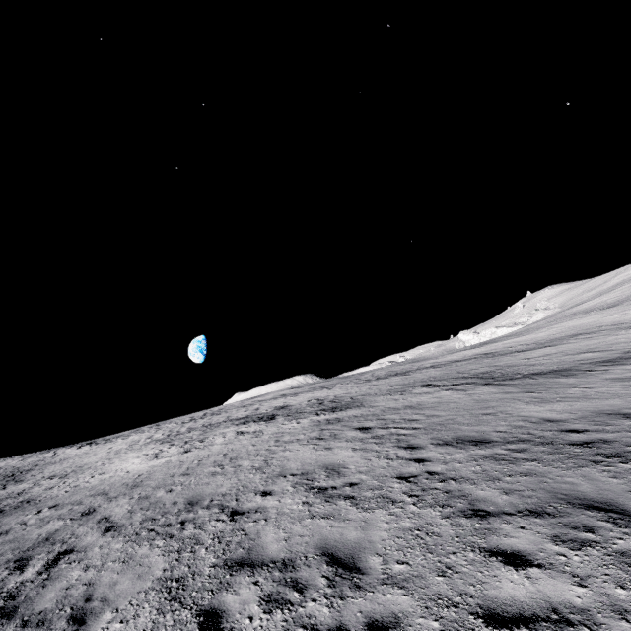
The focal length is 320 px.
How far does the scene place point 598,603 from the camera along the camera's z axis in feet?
11.0

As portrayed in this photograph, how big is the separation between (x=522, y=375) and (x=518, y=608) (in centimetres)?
1770

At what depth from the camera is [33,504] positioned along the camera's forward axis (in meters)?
14.8

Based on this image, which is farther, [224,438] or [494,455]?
[224,438]

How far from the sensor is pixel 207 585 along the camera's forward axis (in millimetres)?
5008

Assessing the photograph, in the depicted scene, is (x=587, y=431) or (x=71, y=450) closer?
(x=587, y=431)

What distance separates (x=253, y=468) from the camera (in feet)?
35.7

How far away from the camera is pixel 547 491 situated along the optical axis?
18.5 ft

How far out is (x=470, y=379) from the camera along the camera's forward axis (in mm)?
20641

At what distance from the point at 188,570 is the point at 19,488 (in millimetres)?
25662

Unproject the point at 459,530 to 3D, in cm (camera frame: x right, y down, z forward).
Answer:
(231, 344, 504)

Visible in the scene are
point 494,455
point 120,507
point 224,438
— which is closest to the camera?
point 494,455

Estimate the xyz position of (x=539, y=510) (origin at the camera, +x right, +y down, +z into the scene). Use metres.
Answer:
(3.65, 3.17, 5.14)

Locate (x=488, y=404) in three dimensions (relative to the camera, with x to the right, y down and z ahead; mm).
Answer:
(7074, 3648, 12898)

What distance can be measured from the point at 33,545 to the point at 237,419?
69.5 feet

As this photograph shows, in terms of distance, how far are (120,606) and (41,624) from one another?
1245mm

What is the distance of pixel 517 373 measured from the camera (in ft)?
63.2

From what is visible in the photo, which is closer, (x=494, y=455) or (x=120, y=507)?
(x=494, y=455)

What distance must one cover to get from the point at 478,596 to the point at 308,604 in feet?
6.97

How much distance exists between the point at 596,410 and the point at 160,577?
12.1 m

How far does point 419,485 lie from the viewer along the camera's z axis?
690 centimetres

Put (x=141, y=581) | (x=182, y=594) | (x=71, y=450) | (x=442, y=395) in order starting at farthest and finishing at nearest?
(x=71, y=450), (x=442, y=395), (x=141, y=581), (x=182, y=594)

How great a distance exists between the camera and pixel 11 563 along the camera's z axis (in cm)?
759
